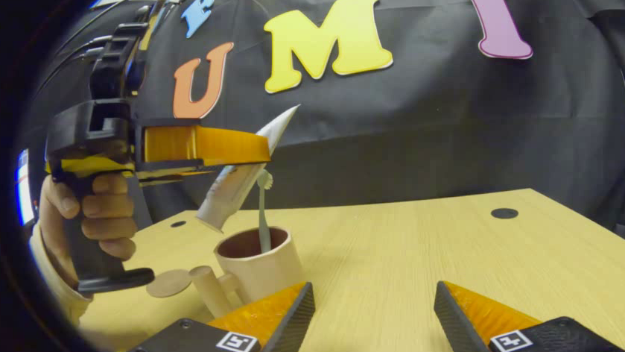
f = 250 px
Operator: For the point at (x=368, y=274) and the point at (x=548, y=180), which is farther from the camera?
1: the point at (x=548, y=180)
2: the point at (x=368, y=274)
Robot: 1
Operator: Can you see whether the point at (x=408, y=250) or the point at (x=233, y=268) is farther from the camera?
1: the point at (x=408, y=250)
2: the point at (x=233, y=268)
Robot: 1
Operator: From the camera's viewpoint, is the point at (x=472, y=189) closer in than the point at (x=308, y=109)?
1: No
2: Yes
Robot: 2
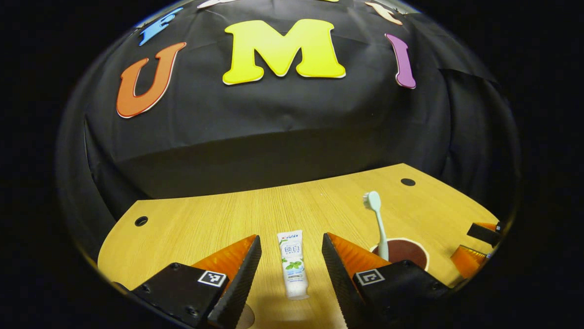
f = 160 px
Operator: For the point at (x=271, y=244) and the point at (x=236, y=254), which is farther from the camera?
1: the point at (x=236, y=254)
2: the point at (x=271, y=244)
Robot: 2
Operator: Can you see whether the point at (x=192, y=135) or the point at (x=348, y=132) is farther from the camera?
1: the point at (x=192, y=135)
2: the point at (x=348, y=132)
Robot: 2
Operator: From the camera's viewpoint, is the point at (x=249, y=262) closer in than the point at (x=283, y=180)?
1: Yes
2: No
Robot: 1
